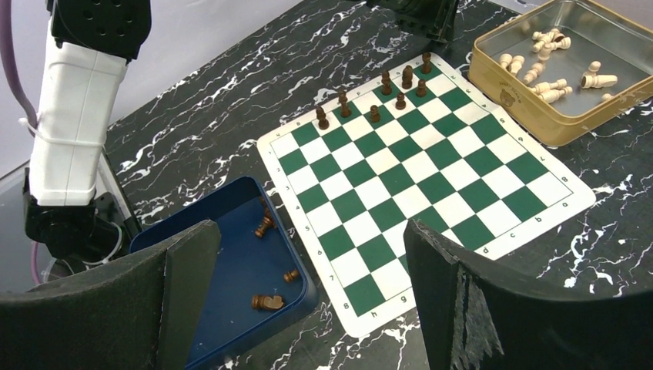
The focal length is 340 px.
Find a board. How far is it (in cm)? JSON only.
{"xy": [445, 166], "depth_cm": 44.7}
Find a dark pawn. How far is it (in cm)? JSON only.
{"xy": [400, 104], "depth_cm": 50.5}
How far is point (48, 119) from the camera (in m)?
0.324
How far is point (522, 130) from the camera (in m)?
0.451
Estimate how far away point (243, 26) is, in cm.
71.5
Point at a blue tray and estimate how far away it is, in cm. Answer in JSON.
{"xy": [255, 261], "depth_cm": 43.4}
